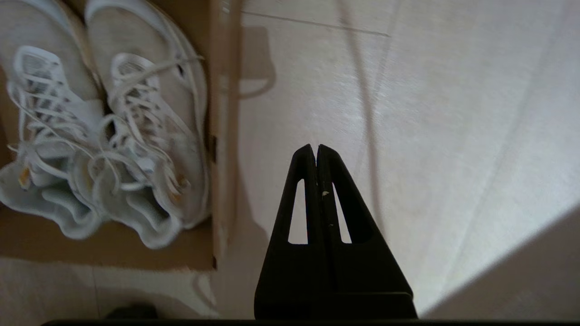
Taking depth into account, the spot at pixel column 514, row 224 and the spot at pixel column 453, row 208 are 105 mm apart.
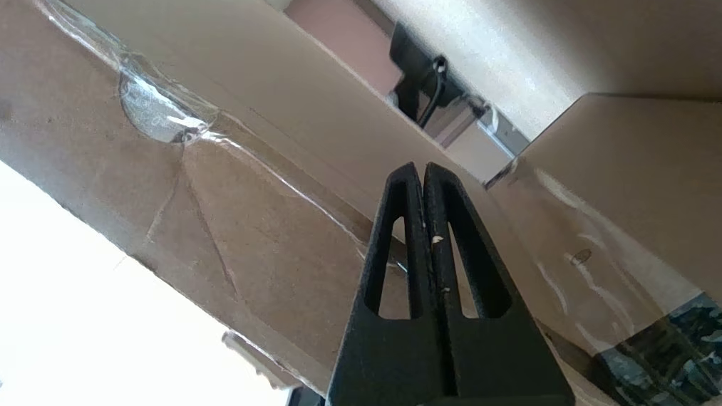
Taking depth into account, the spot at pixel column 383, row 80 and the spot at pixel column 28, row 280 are 1247 mm apart.
